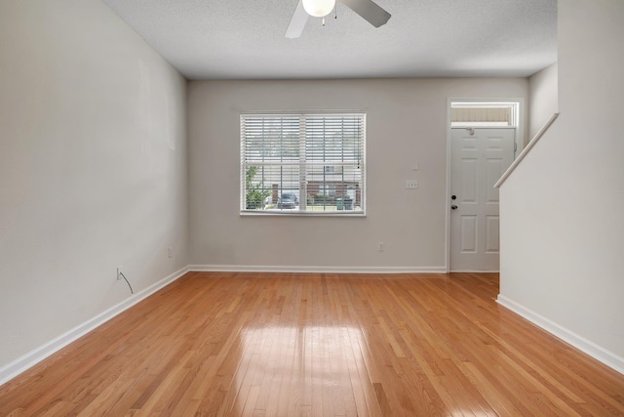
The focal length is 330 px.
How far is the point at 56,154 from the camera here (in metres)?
2.23

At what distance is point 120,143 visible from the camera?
2988mm

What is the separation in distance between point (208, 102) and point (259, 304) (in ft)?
9.58

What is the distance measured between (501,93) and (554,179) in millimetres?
2439

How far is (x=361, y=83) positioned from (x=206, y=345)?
372cm

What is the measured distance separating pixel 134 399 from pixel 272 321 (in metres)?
1.21

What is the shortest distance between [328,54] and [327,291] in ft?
8.69

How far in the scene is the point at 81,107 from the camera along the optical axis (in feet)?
8.13

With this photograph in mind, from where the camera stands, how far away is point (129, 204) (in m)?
3.14

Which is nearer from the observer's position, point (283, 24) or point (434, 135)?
point (283, 24)

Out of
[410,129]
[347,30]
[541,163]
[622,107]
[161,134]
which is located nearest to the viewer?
[622,107]

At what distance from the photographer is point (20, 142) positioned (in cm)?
196

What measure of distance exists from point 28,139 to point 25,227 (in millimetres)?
541

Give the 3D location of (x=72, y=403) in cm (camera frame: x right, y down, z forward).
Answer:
(-118, 96, 162)

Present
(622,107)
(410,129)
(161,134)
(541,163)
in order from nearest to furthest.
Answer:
(622,107) → (541,163) → (161,134) → (410,129)

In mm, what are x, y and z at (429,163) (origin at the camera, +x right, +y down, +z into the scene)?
(1608, -614, 4477)

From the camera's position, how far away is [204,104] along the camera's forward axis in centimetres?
454

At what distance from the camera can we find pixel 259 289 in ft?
12.0

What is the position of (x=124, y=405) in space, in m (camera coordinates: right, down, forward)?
(-0.92, 0.96, 1.60)

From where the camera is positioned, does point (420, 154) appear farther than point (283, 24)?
Yes

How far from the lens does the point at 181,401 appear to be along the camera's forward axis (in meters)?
1.63

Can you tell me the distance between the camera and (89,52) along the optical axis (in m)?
2.56

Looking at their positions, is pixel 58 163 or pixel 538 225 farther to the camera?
pixel 538 225
